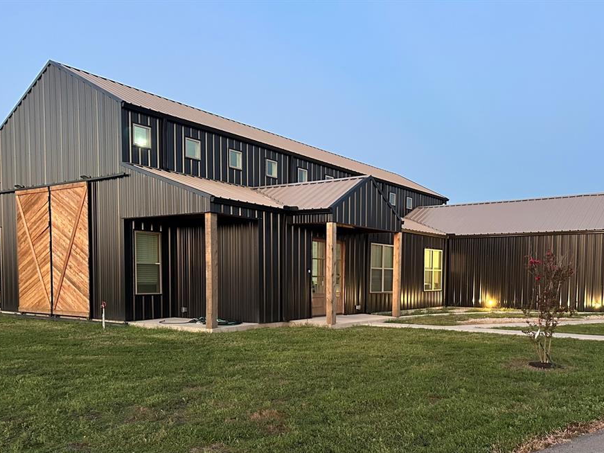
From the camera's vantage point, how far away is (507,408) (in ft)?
17.6

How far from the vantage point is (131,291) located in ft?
42.9

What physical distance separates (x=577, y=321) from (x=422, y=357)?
881cm

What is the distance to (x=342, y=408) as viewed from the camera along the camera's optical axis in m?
5.36

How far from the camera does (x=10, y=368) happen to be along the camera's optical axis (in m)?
7.33

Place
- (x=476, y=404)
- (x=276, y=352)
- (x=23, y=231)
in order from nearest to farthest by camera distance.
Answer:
(x=476, y=404) → (x=276, y=352) → (x=23, y=231)

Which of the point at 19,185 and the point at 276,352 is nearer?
the point at 276,352

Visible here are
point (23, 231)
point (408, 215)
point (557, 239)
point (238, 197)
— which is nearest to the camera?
point (238, 197)

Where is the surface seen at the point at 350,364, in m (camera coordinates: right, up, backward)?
(0.74, -2.10, -7.70)

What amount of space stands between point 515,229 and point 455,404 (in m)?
15.8

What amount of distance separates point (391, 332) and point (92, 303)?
7.83 meters

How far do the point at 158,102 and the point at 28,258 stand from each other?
235 inches

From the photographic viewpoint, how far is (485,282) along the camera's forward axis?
2023cm

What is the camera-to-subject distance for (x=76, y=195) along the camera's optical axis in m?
13.8

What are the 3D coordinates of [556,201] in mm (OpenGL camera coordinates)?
(10465, 1010, -20843)

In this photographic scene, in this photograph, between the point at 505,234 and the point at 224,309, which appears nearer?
the point at 224,309

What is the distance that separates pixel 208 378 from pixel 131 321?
6.96m

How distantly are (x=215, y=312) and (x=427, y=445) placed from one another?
300 inches

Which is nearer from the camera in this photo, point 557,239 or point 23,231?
point 23,231

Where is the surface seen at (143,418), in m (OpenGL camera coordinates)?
(-1.60, -1.93, -5.11)

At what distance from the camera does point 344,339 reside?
34.2 feet

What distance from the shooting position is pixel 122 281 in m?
12.9

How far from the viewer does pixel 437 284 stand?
20820 mm
